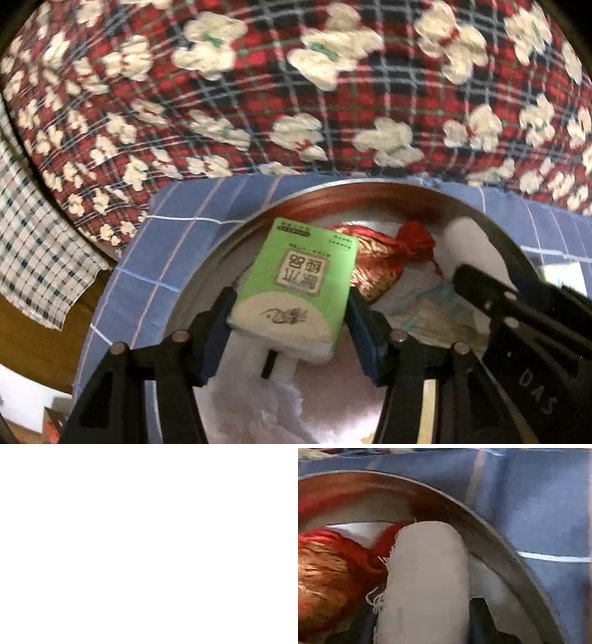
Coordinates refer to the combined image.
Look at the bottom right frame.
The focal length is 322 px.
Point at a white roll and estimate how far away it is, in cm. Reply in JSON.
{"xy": [424, 609], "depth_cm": 10.6}
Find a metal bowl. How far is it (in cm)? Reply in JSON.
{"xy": [510, 562], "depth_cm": 12.3}
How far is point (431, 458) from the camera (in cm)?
25.7
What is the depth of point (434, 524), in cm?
13.7
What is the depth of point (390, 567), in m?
0.13
